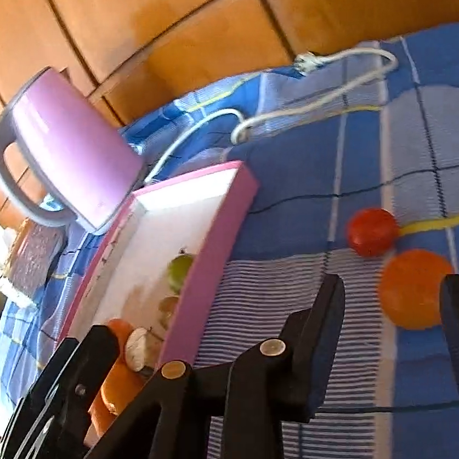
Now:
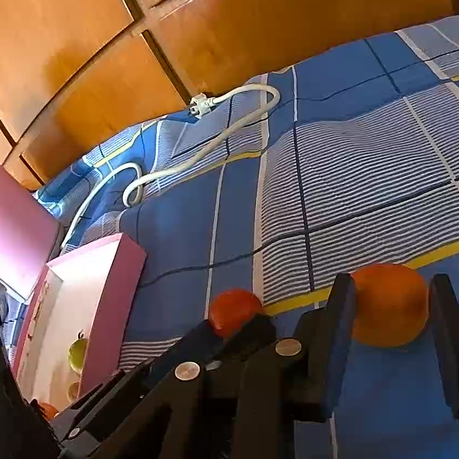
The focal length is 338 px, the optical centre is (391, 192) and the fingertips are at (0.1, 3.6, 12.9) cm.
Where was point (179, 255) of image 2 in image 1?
[299, 185]
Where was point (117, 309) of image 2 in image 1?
[227, 229]
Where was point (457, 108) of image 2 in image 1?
out of view
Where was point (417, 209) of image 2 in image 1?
out of view
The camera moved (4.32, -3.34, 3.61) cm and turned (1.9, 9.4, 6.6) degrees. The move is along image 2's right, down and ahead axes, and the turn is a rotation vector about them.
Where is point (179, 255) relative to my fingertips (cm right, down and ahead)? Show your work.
Same point in image 1: (299, 185)
Lens distortion: too large to triangulate
Depth ≈ 21.7 cm
Right of the camera ≈ -16.0 cm
Down from the camera ≈ 4.7 cm
Offset = (right, down, depth) - fingertips = (-16.0, 4.7, 21.7) - (0.1, 3.6, 12.9) = (-16.1, 1.1, 8.8) cm
Is that point where the fingertips would close? no
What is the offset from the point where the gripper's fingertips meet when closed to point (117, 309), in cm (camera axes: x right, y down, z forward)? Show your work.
Same point in image 1: (227, 229)
Lens distortion: too large to triangulate
Depth ≈ 17.7 cm
Right of the camera ≈ -20.3 cm
Down from the camera ≈ 8.6 cm
Offset = (right, down, depth) - fingertips = (-20.3, 8.6, 17.7) - (0.1, 3.6, 12.9) = (-20.4, 5.0, 4.8) cm
Is that point where the fingertips would close? no
